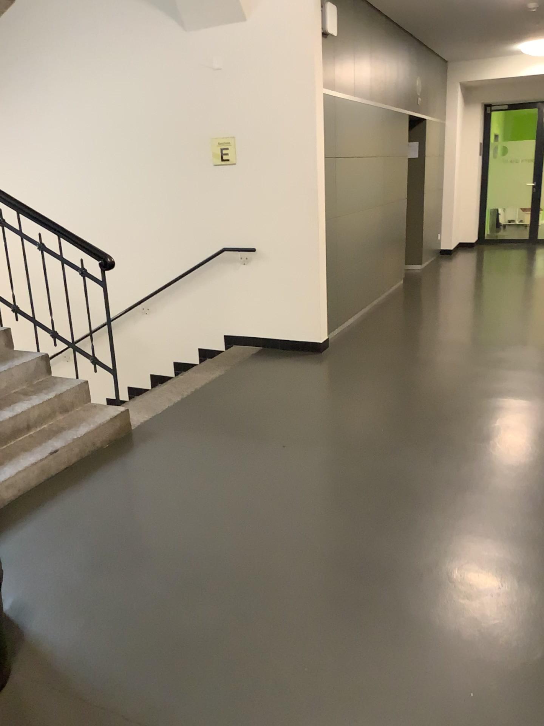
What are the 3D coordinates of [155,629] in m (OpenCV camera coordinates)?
(-0.40, 0.95, 2.08)

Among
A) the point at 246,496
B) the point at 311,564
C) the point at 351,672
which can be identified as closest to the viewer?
the point at 351,672

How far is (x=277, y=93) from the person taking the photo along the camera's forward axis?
4777 millimetres

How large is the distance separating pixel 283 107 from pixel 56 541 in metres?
3.65

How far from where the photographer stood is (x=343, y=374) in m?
4.63

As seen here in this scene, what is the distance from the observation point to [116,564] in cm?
244

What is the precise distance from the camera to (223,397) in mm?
4297

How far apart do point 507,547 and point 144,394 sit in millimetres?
2767

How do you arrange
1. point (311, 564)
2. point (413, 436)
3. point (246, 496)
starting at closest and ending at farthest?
point (311, 564)
point (246, 496)
point (413, 436)

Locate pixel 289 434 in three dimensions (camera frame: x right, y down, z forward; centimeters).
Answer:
(11, 47, 363)

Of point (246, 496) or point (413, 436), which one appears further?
point (413, 436)

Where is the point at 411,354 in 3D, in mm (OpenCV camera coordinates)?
(1158, -4, 4984)

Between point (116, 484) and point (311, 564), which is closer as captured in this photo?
point (311, 564)

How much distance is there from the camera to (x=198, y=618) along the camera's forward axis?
213cm

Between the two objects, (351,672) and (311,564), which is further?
(311,564)

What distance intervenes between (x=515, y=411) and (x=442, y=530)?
1.52 meters

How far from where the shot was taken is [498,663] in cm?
189

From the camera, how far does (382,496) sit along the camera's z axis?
9.43 feet

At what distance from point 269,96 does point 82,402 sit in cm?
283

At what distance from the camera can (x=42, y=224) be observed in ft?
11.8

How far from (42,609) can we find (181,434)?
1578 millimetres

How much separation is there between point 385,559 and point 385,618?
13.5 inches

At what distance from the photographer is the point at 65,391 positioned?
12.4 feet
